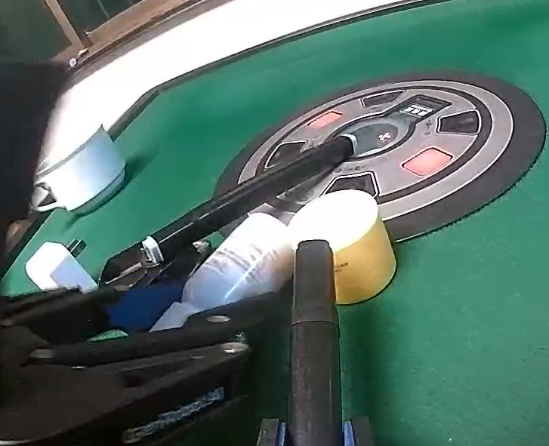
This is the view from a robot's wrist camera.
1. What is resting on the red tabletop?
The tabletop is green, not red.
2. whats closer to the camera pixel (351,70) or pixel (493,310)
Pixel (493,310)
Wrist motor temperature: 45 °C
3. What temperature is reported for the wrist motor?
45 °C
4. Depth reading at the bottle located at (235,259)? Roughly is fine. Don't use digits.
Nineteen centimetres
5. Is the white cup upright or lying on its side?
The white cup is standing upright.
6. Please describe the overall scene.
A green surface holds a large round grey and black design, with a long black rod extending over it. A white cup stands at the left, and several small items, including a yellow cylindrical object with a pale top, are gathered near the centre. Black parts of the gripper fill much of the foreground.
